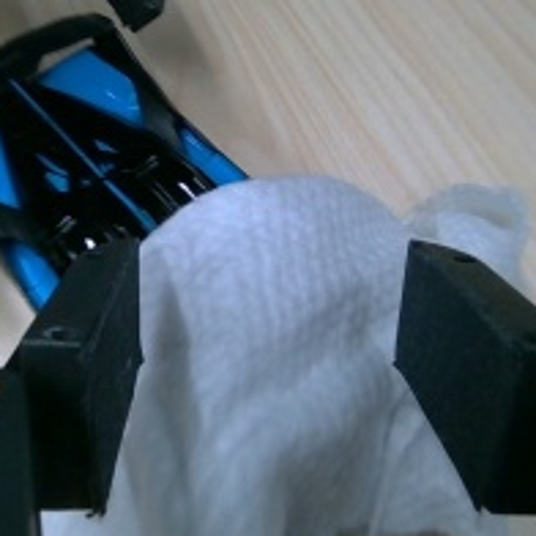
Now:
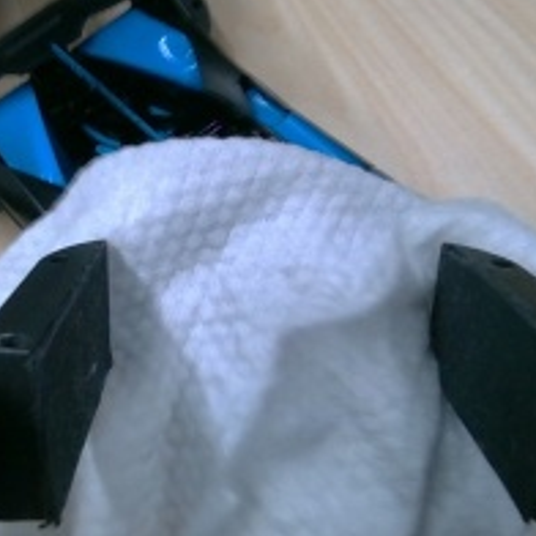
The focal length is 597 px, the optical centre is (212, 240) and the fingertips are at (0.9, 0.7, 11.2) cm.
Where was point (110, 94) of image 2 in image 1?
[59, 128]
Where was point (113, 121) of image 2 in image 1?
[62, 153]
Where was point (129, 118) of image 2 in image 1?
[75, 152]
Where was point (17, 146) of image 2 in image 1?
out of view
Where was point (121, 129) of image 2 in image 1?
[69, 161]
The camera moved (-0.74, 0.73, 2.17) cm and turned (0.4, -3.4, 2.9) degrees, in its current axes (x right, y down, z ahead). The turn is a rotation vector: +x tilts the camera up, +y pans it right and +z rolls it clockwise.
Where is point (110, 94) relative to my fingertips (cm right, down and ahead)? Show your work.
Match in image 1: (59, 128)
Lens distortion: small
With the camera's turn undone = (59, 128) rotated by (-0.4, 3.4, -2.9) degrees = (91, 141)
Parallax in y = 141 − 94 = 47 px
Pixels from centre = 141 − 240 = -99 px
Depth = (focal length × move down − pixels from centre × move ahead) / parallax = (597 × 0.73 − (-99) × 2.17) / 47 = (435.81 − (-214.83)) / 47 = 650.64 / 47 = 13.8 cm
Right of the camera = (x − centre x) × depth / focal length = (110 − 212) × 13.8 / 597 = -2.4 cm
Down from the camera = (y − centre y) × depth / focal length = (94 − 240) × 13.8 / 597 = -3.4 cm
From the fingertips = (right, down, depth) − fingertips = (-2.4, -3.4, 13.8) − (0.9, 0.7, 11.2) = (-3.3, -4.1, 2.6) cm
Between the fingers? no
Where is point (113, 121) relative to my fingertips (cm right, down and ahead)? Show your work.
Match in image 1: (62, 153)
Lens distortion: small
With the camera's turn undone = (62, 153) rotated by (-0.4, 3.4, -2.9) degrees = (95, 165)
Parallax in y = 165 − 121 = 44 px
Pixels from centre = 165 − 240 = -75 px
Depth = (focal length × move down − pixels from centre × move ahead) / parallax = (597 × 0.73 − (-75) × 2.17) / 44 = (435.81 − (-162.75)) / 44 = 598.56 / 44 = 13.6 cm
Right of the camera = (x − centre x) × depth / focal length = (113 − 212) × 13.6 / 597 = -2.3 cm
Down from the camera = (y − centre y) × depth / focal length = (121 − 240) × 13.6 / 597 = -2.7 cm
From the fingertips = (right, down, depth) − fingertips = (-2.3, -2.7, 13.6) − (0.9, 0.7, 11.2) = (-3.2, -3.4, 2.4) cm
Between the fingers? no
